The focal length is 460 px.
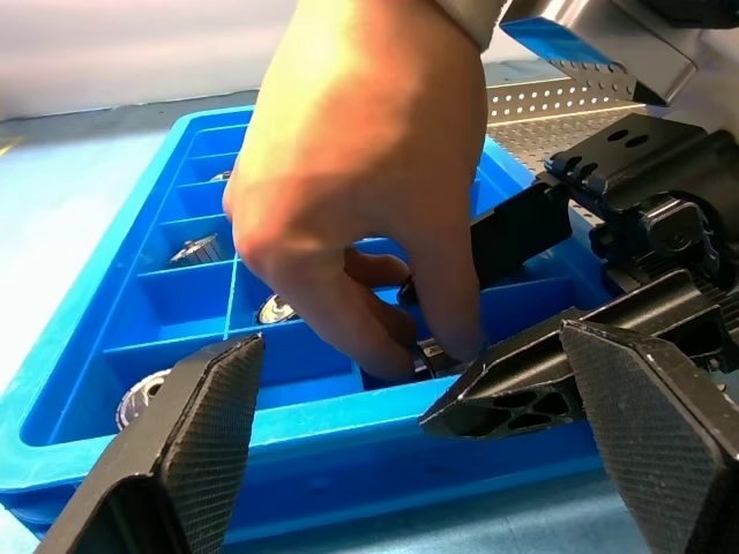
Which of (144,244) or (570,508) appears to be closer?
(570,508)

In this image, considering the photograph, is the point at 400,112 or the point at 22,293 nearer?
the point at 400,112

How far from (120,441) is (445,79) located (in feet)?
0.35

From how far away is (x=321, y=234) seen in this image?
12.8 cm

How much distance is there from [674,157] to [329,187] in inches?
3.57

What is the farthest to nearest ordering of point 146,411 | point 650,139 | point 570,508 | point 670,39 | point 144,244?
1. point 144,244
2. point 570,508
3. point 650,139
4. point 670,39
5. point 146,411

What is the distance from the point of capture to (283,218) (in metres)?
0.12

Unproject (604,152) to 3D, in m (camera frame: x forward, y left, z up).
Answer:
(0.140, -0.073, 0.040)

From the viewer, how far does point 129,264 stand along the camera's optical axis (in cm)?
22.6

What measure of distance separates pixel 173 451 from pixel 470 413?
3.06 inches

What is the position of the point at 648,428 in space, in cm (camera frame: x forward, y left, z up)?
(7.3, -4.5, -2.4)

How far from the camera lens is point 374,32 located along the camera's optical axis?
0.361ft

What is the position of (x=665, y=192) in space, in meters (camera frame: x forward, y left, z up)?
(0.117, -0.077, 0.024)

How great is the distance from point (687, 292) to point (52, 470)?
17.4cm

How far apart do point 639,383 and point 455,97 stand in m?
0.08

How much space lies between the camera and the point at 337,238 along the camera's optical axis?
0.428ft

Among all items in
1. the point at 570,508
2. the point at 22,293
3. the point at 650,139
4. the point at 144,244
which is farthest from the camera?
the point at 22,293

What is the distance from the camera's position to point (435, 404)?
0.412ft

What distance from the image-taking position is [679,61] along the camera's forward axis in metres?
0.10

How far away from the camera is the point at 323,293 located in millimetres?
141

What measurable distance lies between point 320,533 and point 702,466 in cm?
12.9

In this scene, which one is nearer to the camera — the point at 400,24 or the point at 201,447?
the point at 201,447

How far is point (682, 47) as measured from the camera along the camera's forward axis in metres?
0.10
